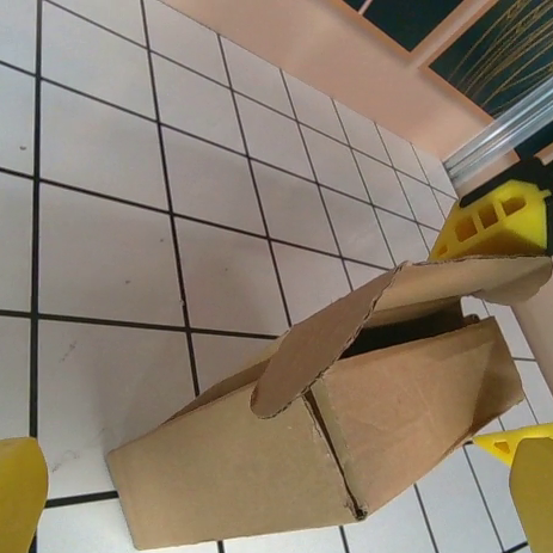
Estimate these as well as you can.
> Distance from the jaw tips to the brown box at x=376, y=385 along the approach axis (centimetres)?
6.4 centimetres
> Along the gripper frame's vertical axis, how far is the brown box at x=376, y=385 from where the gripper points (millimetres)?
Down by 31 millimetres
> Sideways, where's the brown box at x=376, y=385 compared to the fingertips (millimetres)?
Right by 35 millimetres
